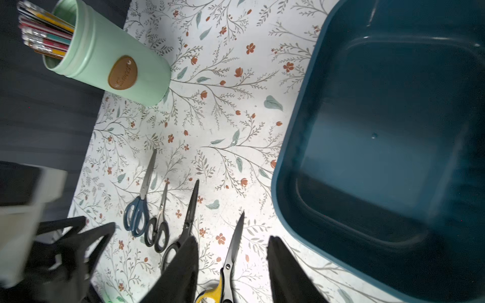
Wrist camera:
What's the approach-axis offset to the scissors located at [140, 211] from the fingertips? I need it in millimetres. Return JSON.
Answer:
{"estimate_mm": 197}
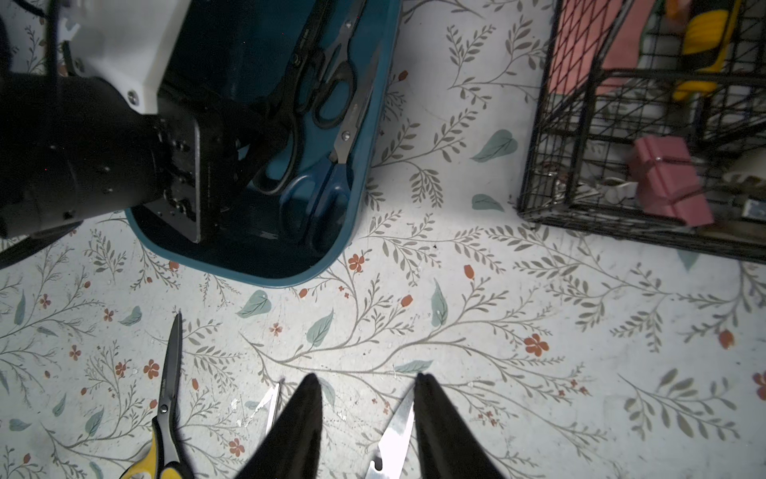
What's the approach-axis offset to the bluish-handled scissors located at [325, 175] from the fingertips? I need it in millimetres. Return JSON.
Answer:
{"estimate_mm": 148}
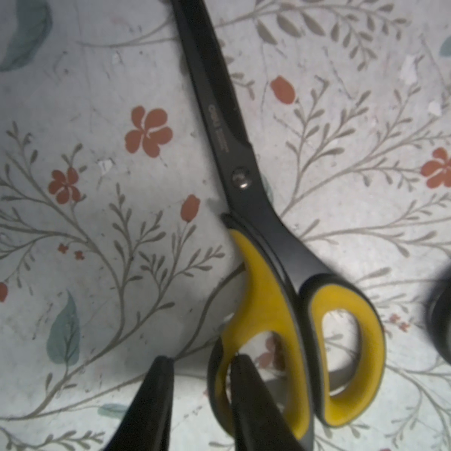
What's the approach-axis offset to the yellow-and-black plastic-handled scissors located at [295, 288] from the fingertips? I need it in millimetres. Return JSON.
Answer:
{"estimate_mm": 8}
